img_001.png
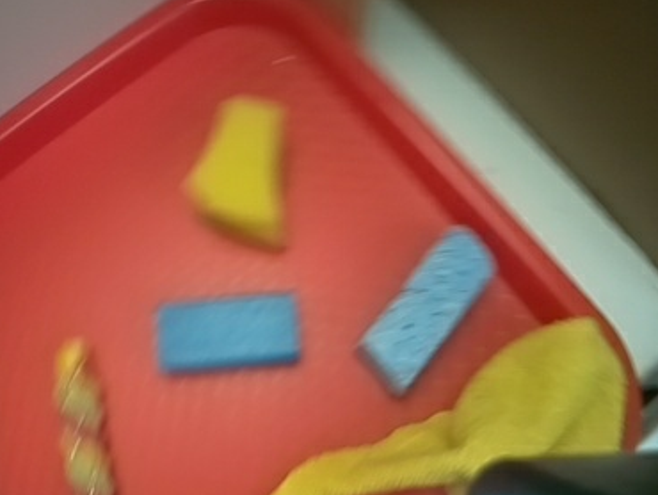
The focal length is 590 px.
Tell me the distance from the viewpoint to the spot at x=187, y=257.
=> 28.8 cm.
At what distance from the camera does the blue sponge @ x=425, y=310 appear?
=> I'd say 27.1 cm.
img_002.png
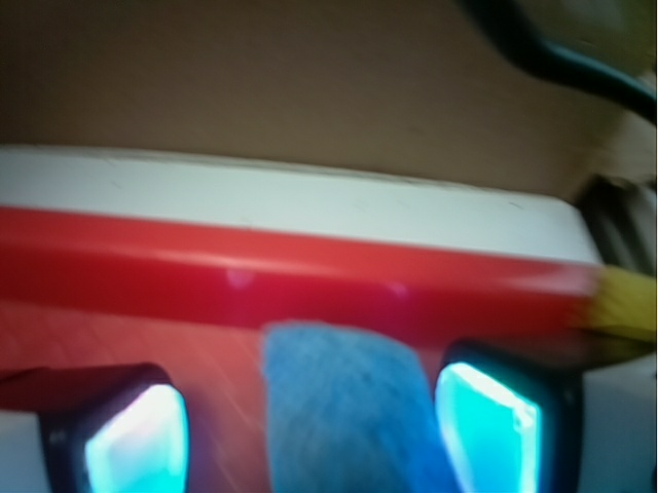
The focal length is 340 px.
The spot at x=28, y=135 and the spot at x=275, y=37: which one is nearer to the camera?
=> The spot at x=275, y=37 is in front.
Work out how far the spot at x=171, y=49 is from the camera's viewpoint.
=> 9.6 cm or so.
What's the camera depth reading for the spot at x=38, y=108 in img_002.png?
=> Around 11.1 cm.
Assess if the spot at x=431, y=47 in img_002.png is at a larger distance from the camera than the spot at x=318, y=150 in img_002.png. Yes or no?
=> no
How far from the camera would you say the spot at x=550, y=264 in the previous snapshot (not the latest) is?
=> Estimated at 27.7 cm.
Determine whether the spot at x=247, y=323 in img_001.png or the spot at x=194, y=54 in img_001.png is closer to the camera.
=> Closer: the spot at x=247, y=323 in img_001.png
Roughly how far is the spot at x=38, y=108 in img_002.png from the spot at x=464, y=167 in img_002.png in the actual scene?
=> Approximately 15.3 cm.
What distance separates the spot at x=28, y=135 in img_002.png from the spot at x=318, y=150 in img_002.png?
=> I'd say 11.0 cm.
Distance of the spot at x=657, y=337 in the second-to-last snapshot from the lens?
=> It's roughly 29.4 cm from the lens.
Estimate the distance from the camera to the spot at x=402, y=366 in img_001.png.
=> It's 26.2 cm away.
